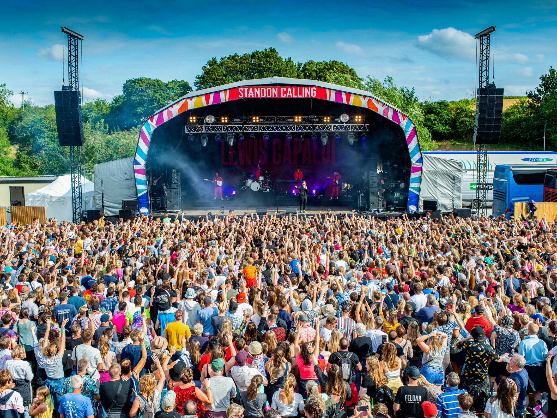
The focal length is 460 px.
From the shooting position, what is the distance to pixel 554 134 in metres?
32.7

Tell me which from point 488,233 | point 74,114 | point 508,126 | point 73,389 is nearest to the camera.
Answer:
point 73,389

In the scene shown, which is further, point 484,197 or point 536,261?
point 484,197

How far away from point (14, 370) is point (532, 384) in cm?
488

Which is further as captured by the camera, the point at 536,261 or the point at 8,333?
the point at 536,261

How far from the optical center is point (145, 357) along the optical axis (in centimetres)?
447

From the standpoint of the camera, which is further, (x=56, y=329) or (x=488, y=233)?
(x=488, y=233)

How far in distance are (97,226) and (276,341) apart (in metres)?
8.53

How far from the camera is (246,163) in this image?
2093cm

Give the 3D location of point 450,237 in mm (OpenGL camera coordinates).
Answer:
(3846, -626, -10399)

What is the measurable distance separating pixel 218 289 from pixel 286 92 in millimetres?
10029

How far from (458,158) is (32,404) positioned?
2621cm

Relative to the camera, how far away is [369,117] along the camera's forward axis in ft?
57.9

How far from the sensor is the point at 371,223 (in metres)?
12.4

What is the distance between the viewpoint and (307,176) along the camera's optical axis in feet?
70.0

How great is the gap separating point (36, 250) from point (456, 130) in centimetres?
4280

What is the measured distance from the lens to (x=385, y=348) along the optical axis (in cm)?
420

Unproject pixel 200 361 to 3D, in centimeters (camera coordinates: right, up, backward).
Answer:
(-74, -145, -438)

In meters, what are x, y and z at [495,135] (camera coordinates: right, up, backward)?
(7.47, 2.54, -16.03)

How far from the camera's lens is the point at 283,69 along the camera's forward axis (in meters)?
44.0

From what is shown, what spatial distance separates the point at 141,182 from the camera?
16219 millimetres

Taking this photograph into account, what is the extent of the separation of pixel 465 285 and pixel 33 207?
15.5 meters

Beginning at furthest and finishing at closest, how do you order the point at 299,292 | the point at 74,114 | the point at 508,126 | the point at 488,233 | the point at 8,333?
the point at 508,126, the point at 74,114, the point at 488,233, the point at 299,292, the point at 8,333
